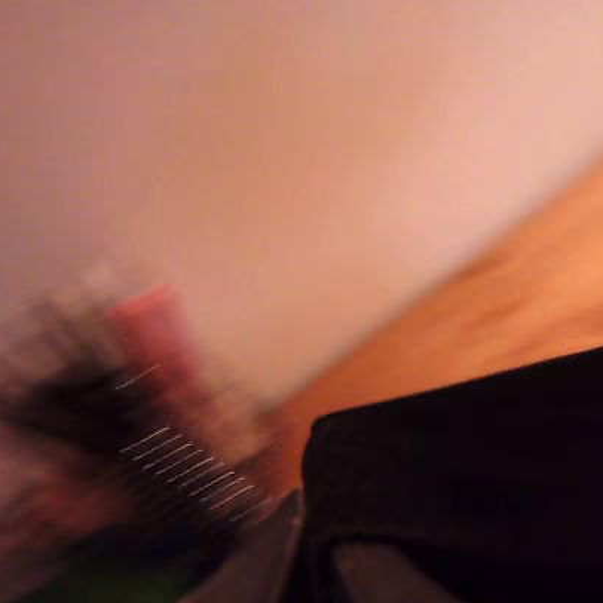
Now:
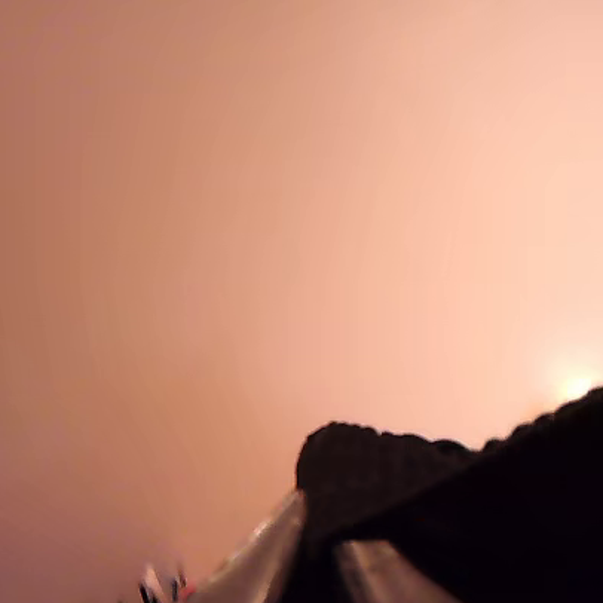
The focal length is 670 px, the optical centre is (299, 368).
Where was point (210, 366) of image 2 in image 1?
out of view
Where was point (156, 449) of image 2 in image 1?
[49, 118]
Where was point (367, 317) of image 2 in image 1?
out of view
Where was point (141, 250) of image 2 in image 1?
out of view
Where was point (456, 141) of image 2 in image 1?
out of view
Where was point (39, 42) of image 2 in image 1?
out of view
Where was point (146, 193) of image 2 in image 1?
out of view
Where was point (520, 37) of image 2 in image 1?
out of view
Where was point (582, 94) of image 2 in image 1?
out of view
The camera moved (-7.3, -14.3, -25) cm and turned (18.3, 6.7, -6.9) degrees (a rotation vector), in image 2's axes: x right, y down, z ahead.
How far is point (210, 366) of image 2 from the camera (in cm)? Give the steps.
Same point in image 1: out of view, so can't triangulate
Estimated depth ≈ 76.4 cm
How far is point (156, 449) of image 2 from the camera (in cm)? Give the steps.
Same point in image 1: (49, 118)
Lens distortion: small
Corrected for the turn = (49, 118) rotated by (-18.3, -6.7, 6.9) degrees = (-4, 305)
Disparity in x = -4 - 156 = -160 px
Pixels from centre = -4 - 299 = -303 px
Depth = (focal length · move right - pixels from centre · move ahead) / disparity = (670 · (-7.3) - (-303) · (-25)) / (-160) = (-4891 - 7575) / (-160) = -12466 / (-160) = 77.9 cm
